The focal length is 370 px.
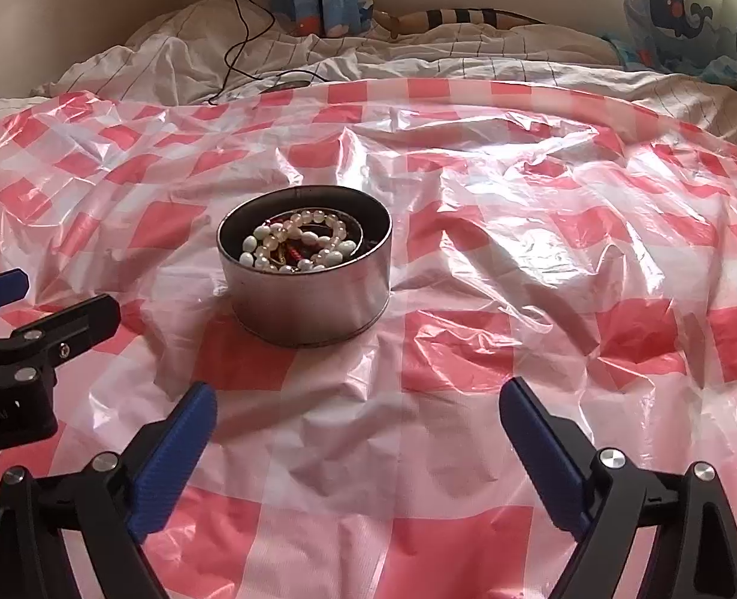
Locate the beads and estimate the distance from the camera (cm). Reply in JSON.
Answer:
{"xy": [297, 243], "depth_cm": 20.4}

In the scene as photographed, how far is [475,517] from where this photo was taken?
119 mm

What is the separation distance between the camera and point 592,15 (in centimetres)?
64.9

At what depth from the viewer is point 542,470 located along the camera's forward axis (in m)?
0.08

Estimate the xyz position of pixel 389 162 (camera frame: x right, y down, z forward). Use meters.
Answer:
(0.019, -0.125, 0.321)

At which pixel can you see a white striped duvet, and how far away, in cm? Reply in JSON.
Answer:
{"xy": [333, 57], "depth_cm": 60.9}

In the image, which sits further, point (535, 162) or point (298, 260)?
point (535, 162)

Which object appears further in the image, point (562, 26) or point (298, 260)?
point (562, 26)

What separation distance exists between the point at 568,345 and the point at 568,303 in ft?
0.08

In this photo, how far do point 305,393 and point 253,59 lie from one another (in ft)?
2.44

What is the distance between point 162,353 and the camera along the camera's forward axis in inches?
7.31

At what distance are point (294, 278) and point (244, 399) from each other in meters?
0.06

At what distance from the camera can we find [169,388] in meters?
0.17

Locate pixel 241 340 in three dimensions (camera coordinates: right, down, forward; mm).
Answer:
(-68, 23, 191)

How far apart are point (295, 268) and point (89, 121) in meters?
0.48

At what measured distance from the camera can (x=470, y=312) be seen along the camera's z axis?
7.54 inches

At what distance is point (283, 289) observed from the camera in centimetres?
16.7

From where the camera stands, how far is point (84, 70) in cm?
40.6

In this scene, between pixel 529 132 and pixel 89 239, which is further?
pixel 529 132
